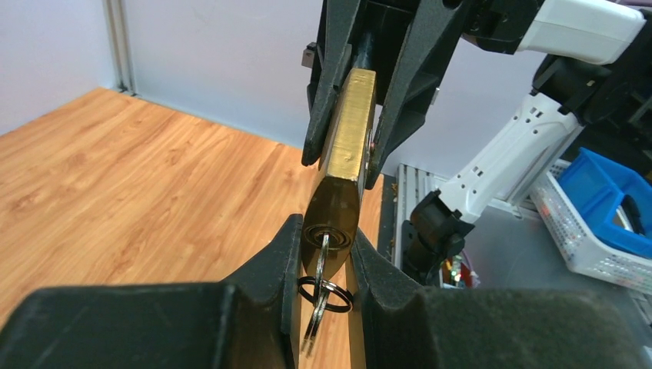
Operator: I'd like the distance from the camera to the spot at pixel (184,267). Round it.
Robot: roughly 48 cm
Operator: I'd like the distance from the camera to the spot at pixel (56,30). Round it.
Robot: roughly 63 cm
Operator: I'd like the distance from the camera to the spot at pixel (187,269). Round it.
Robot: roughly 48 cm
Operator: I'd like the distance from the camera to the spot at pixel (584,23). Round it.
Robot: roughly 31 cm
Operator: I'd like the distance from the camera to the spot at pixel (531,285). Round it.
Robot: roughly 63 cm
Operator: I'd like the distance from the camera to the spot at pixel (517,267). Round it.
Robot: roughly 65 cm
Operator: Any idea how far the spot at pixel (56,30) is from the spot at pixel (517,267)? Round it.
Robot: roughly 101 cm
